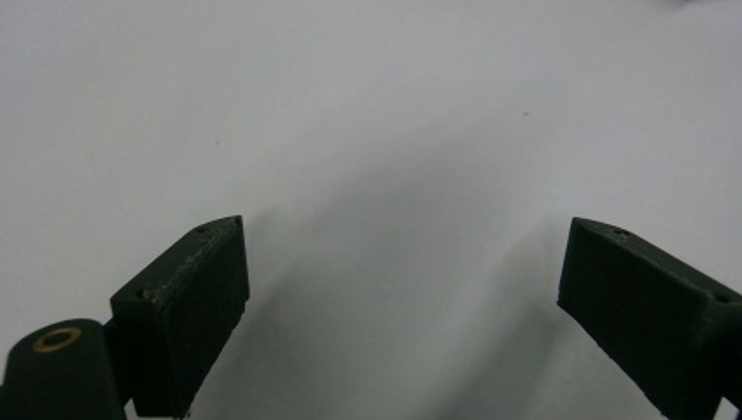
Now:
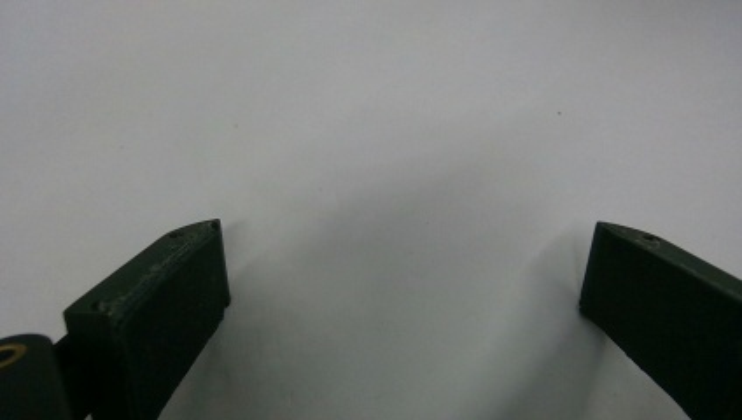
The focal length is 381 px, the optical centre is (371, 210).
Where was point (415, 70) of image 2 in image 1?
[386, 79]
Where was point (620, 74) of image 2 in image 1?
[584, 73]
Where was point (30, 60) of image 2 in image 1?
[16, 87]
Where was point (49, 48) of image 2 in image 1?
[33, 73]
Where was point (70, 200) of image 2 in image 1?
[68, 225]
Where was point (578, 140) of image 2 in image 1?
[540, 143]
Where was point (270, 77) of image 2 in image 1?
[246, 94]
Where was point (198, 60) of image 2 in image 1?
[177, 79]
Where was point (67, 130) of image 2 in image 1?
[58, 156]
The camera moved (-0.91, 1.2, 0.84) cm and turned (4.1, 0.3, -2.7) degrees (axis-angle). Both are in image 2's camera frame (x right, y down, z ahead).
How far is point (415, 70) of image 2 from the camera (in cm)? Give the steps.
Match in image 1: (386, 79)
Lens distortion: small
Corrected for the turn = (386, 79) rotated by (-4.1, -0.3, 2.7) degrees = (389, 110)
Shift in y = 110 − 70 = 40 px
Pixels from centre = 110 − 210 = -100 px
Depth = (focal length × move down − pixels from centre × move ahead) / shift = (381 × 1.2 − (-100) × 0.84) / 40 = (457.2 − (-84)) / 40 = 541.2 / 40 = 13.5 cm
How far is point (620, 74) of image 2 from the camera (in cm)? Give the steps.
Match in image 1: (584, 73)
Lens distortion: small
Corrected for the turn = (584, 73) rotated by (-4.1, -0.3, 2.7) degrees = (582, 113)
Shift in y = 113 − 74 = 39 px
Pixels from centre = 113 − 210 = -97 px
Depth = (focal length × move down − pixels from centre × move ahead) / shift = (381 × 1.2 − (-97) × 0.84) / 39 = (457.2 − (-81.48)) / 39 = 538.68 / 39 = 13.8 cm
